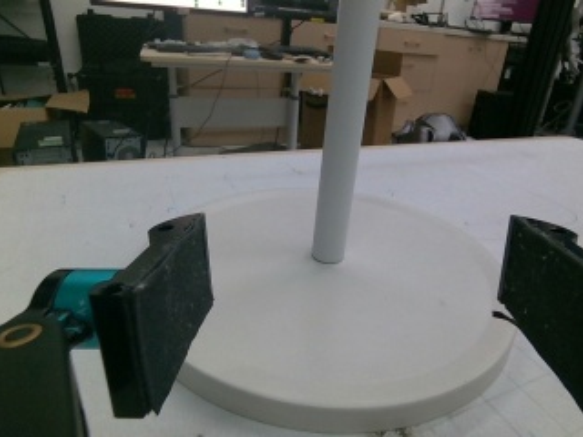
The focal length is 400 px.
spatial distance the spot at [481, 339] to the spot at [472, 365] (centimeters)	1.9
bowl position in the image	Not in the image
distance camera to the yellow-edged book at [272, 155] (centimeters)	Not in view
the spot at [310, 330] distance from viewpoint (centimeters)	17.6
